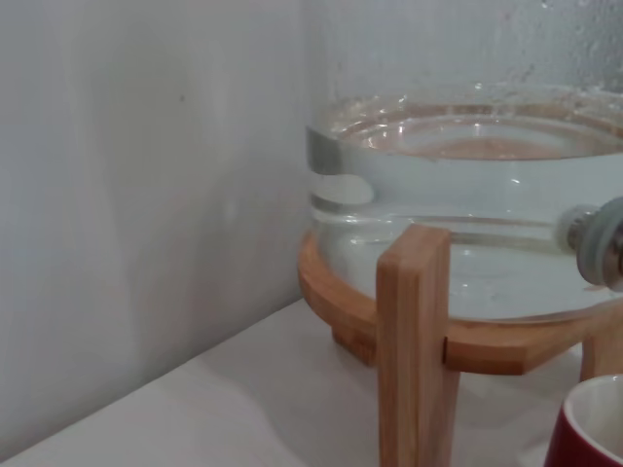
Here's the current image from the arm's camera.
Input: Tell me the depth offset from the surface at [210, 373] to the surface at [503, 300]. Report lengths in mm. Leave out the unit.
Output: -144
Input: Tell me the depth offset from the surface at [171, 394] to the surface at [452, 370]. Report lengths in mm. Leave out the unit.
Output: -134
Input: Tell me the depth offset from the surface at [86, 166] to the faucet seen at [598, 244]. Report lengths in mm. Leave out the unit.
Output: -104
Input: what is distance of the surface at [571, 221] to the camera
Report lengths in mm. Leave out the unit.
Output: 209
